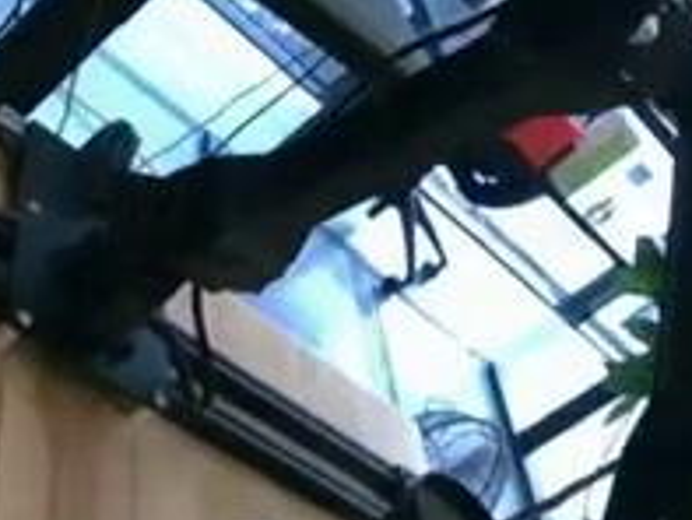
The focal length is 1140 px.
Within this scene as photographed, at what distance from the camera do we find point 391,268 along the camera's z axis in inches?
141.21

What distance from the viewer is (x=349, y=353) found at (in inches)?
120.45

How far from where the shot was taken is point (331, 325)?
121.60 inches

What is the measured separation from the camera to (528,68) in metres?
0.559

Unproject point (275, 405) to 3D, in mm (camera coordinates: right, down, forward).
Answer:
(-53, 111, 851)

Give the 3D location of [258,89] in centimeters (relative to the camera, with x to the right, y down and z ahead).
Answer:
(-26.3, -50.1, 347.2)

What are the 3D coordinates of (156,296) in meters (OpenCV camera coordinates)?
(-0.117, 0.024, 0.704)

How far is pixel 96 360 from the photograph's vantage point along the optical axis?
0.700 meters

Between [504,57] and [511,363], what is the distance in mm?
3378

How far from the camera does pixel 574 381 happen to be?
377.3 centimetres

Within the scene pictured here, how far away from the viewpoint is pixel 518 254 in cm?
378.3

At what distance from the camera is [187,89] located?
3.199 meters

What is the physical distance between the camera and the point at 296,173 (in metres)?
0.641

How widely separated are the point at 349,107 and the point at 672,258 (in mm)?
220

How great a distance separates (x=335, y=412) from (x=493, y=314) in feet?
9.659
